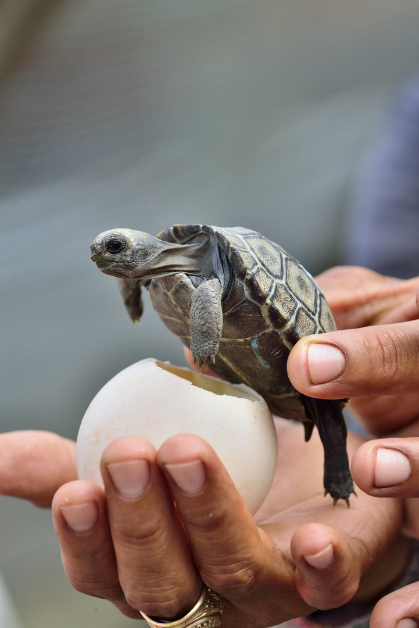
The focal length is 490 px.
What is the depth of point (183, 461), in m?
0.109
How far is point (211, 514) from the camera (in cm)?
11.7
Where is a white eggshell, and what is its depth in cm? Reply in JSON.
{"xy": [182, 413], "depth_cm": 13.0}
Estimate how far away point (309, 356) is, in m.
0.131
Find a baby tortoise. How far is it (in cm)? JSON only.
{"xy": [234, 315], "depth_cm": 14.1}
